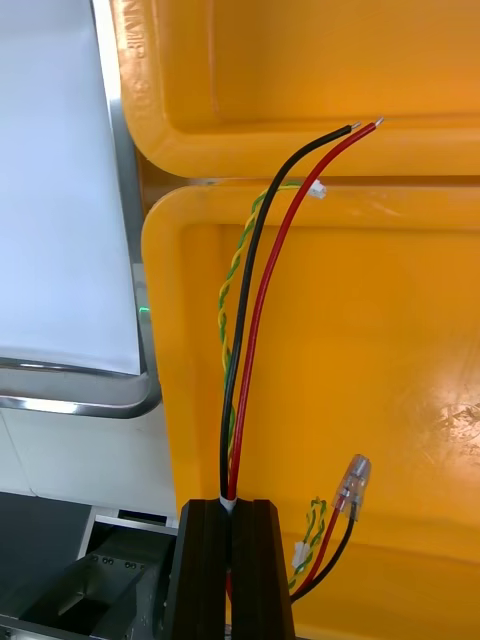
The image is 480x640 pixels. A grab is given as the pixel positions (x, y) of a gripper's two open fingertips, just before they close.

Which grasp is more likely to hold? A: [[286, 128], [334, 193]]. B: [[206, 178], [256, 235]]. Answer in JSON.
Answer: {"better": "A", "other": "finger_hits_object"}

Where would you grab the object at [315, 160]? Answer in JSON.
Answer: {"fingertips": [[272, 121], [345, 195]]}

